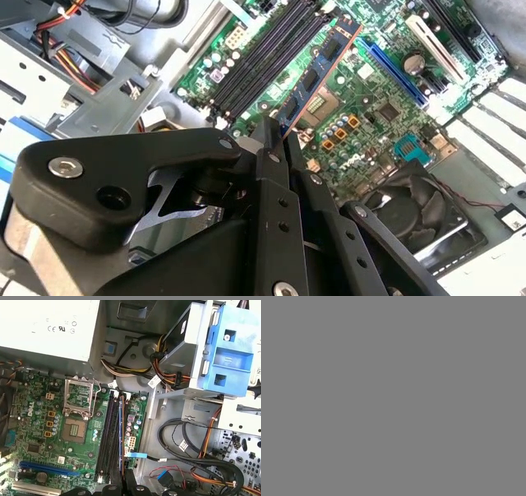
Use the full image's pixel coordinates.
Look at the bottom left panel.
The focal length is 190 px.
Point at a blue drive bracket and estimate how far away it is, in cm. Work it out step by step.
Location: (226, 352)
Opposite edges: (221, 392), (238, 308)
Size in pixels = sqrt((238 - 221)**2 + (392 - 308)**2) = 86 px
Real size ~ 8.2 cm
Distance from the camera = focal length * real size / size in pixels = 190 * 8.2 / 86 = 18.1 cm
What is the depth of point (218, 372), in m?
0.182
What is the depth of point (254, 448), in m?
0.267
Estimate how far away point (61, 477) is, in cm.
34.6
